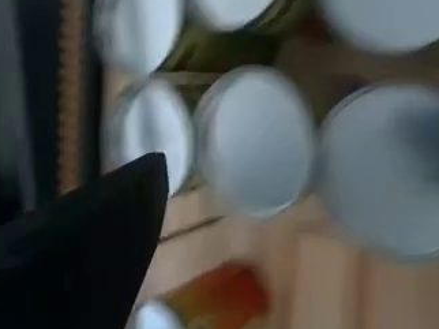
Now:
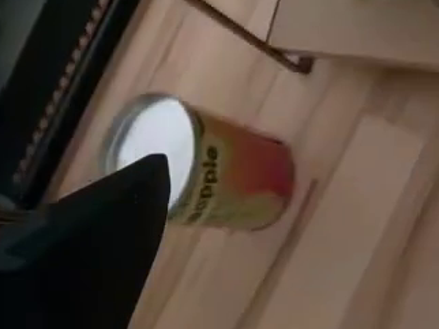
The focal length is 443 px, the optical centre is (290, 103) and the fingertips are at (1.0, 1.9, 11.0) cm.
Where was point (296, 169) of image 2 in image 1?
[267, 283]
